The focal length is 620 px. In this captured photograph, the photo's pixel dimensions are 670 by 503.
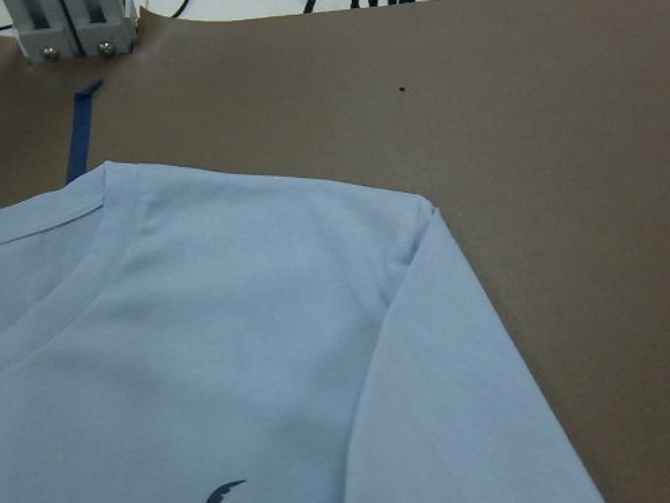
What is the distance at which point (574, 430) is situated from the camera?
261 mm

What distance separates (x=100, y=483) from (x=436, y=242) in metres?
0.186

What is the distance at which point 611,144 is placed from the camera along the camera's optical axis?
0.349 m

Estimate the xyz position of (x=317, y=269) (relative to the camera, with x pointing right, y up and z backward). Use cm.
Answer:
(-0.9, -0.8, -30.1)

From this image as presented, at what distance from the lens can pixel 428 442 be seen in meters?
0.256

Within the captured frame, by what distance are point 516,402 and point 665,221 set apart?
0.130 meters

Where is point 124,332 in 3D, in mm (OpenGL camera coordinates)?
(-96, -37, -280)

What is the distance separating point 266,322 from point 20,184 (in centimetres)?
15.8

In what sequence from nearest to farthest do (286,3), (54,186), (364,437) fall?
(364,437)
(54,186)
(286,3)

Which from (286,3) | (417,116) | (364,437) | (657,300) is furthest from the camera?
(286,3)

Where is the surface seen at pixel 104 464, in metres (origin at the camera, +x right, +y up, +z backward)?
(-0.093, -0.086, -0.247)

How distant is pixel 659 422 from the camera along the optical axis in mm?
263

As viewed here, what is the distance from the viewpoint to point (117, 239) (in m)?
0.308

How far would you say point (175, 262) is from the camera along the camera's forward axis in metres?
0.301

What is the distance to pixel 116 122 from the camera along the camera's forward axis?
1.156ft

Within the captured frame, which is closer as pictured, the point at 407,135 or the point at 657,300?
the point at 657,300

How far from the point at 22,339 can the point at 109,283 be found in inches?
1.78

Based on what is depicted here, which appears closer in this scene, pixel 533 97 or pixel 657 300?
pixel 657 300

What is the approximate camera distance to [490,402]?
0.874 ft

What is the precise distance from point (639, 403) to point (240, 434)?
6.61 inches

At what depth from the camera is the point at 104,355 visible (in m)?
0.273

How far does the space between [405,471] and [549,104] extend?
229mm

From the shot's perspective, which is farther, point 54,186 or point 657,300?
point 54,186
